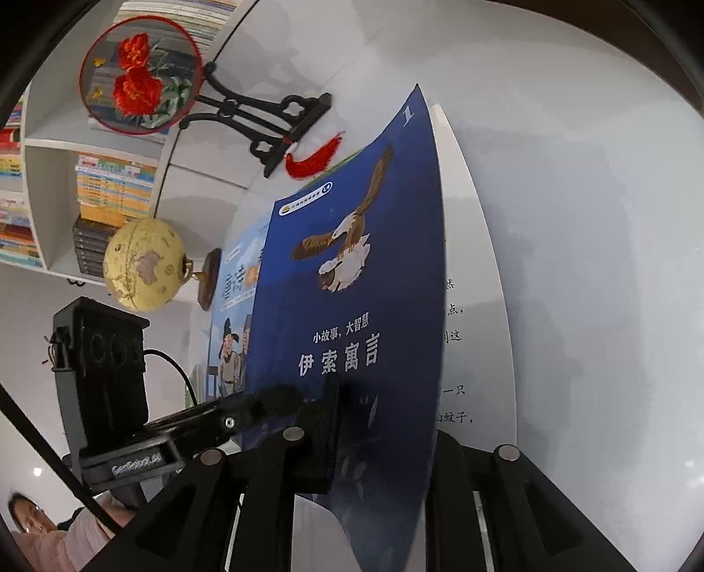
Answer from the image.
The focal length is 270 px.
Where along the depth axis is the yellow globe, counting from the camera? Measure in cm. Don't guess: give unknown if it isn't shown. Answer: 37.5
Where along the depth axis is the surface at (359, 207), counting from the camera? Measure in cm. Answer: 15.9
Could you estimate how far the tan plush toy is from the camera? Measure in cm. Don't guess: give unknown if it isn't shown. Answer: unknown
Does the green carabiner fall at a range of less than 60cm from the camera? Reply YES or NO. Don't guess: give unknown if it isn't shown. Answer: unknown
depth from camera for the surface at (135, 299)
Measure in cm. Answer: 38.6
